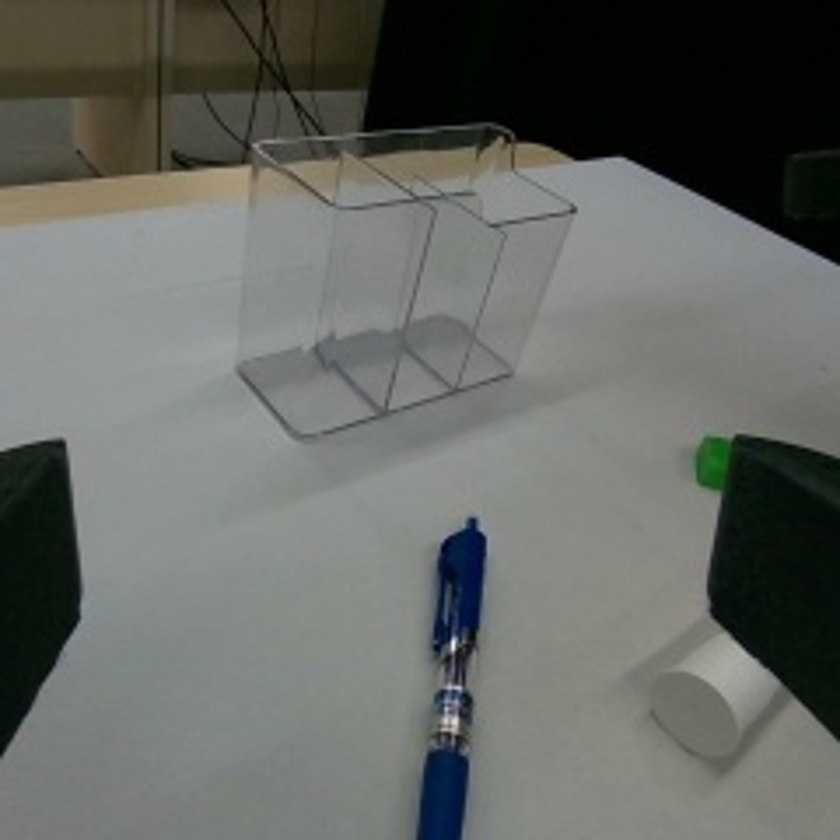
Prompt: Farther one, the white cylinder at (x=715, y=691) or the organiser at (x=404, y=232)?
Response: organiser

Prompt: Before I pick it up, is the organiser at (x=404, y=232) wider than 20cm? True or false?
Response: False.

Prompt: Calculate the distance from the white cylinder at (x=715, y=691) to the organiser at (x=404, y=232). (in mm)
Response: 171

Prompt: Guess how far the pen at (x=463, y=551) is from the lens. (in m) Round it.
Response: 0.26

